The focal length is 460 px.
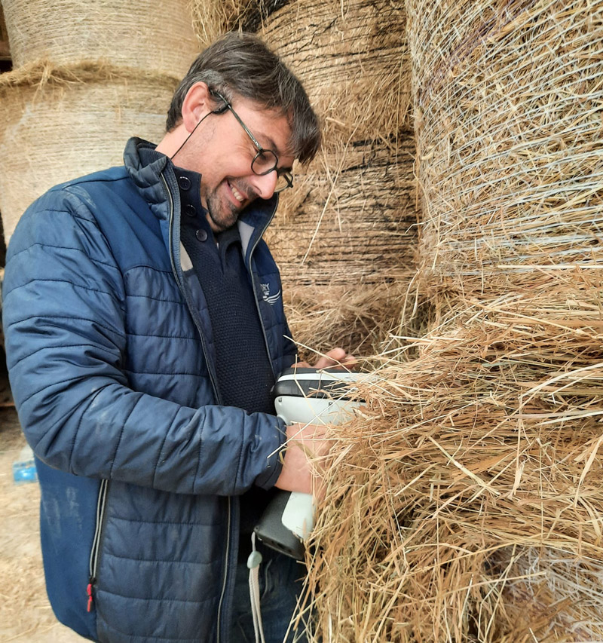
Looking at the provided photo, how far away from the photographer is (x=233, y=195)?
0.97m

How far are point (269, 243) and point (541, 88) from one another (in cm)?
121

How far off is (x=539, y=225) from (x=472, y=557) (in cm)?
47

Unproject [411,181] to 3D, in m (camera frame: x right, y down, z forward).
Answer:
(0.35, -0.45, 1.46)

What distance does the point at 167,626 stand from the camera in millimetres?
753

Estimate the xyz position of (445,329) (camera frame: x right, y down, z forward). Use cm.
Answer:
(24, 1, 78)

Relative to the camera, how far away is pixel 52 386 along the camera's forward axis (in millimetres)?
607

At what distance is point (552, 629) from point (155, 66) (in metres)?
2.52

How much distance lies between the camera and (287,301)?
1703mm

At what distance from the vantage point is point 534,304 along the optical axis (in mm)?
533

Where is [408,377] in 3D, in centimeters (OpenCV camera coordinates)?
(13, 7, 57)

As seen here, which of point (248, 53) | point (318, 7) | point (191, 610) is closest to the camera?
point (191, 610)

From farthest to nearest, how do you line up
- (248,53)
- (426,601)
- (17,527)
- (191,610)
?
(17,527)
(248,53)
(191,610)
(426,601)

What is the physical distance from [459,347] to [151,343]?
473 mm

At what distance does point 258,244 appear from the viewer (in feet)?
3.67

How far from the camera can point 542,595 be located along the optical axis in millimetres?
646

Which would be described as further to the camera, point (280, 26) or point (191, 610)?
point (280, 26)

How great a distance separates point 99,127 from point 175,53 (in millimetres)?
541

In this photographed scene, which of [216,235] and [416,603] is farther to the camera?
[216,235]

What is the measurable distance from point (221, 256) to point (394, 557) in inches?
26.1

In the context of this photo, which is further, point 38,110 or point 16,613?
point 38,110

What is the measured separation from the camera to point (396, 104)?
1416 mm

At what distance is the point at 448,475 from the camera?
0.57 metres
